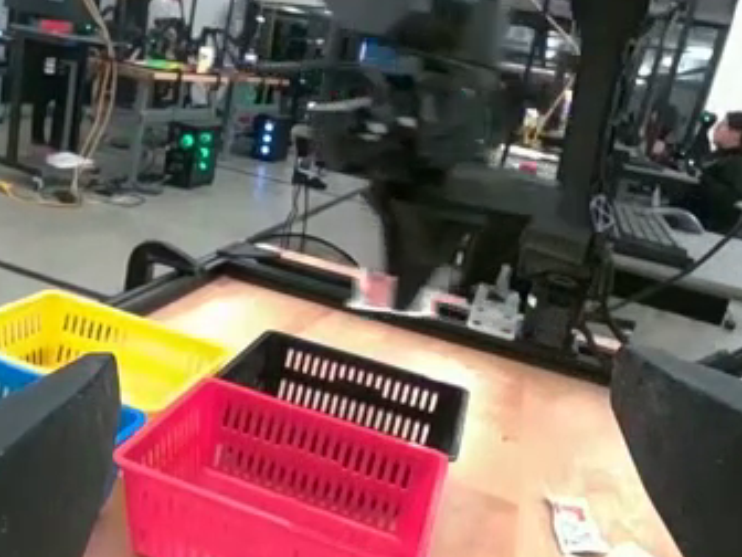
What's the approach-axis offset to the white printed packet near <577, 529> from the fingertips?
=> approximately 0.27 m
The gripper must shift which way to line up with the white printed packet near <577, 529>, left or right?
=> right
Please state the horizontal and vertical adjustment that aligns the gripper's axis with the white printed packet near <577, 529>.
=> 0.17 m right, 0.27 m down
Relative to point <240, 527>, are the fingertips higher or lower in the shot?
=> higher
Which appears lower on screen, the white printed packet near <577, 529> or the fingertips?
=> the white printed packet near <577, 529>
